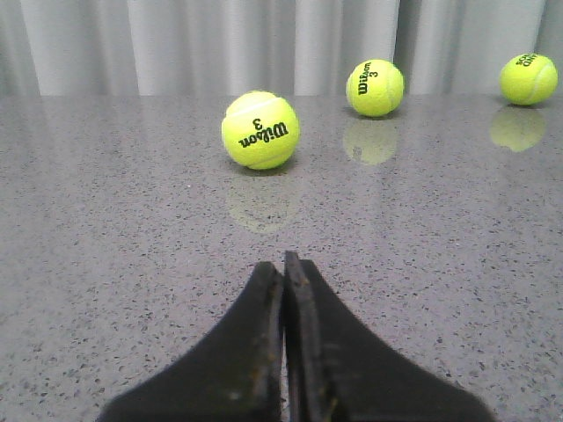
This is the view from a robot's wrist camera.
Please report the distance between the lens and the tennis ball at <260, 130>. (in cm) Digits only.
35.1
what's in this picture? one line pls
Three yellow-green tennis balls sit on a speckled gray surface, with a dark gripper poking in from the bottom.
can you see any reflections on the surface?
Yes, the surface shows faint reflections.
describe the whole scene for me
A glossy, speckled gray surface fills most of the view, with a pale, vertically ridged backdrop behind it. Three yellow-green tennis balls are spread across the far part, one left of center and two farther back to the right. A dark, pointed gripper comes in from the bottom edge.
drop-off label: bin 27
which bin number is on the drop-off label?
The drop-off label says bin 27.
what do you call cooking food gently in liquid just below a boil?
Simmering
Tell me the distance from the viewpoint to the spot at pixel <92, 59>. (in cm) Digits only.
61.5
The spot at pixel <60, 294> — depth? (in cm) Digits only.
23.3
